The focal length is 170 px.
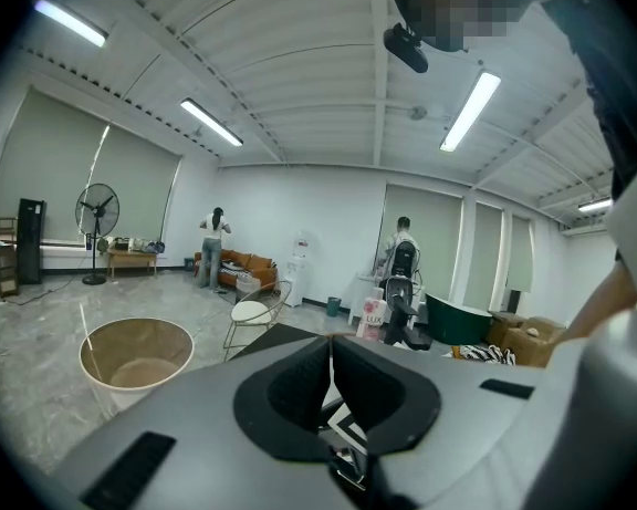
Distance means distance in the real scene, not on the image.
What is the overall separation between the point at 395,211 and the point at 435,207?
781 millimetres

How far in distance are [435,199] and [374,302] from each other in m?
3.168

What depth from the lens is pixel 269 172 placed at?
334.5 centimetres

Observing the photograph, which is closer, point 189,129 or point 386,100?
point 386,100

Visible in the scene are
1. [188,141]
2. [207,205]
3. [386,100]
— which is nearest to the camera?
[386,100]

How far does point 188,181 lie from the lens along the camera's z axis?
120.56 inches

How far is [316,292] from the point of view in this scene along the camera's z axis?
9.944 feet

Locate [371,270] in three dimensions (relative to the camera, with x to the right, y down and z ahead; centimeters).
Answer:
(91.4, 27.4, 281.3)

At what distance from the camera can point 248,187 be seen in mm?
3470

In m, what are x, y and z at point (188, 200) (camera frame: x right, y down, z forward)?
(-2.989, -1.219, 3.179)

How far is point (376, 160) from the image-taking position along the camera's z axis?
2.427 m

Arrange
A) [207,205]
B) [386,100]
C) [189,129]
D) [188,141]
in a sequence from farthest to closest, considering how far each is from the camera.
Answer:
[207,205], [188,141], [189,129], [386,100]

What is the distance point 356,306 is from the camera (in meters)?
2.382

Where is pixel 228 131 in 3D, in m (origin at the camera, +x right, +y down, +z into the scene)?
(-1.349, -1.815, 1.944)

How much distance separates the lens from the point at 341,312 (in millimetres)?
2845

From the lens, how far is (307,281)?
3078mm

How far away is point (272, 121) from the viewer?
210.8 centimetres

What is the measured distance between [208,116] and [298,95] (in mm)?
1200

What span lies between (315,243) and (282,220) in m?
0.840

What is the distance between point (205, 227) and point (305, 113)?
2.481 metres

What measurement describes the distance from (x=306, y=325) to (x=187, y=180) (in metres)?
3.942

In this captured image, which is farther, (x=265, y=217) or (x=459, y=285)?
(x=265, y=217)

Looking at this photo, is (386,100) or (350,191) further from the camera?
(350,191)
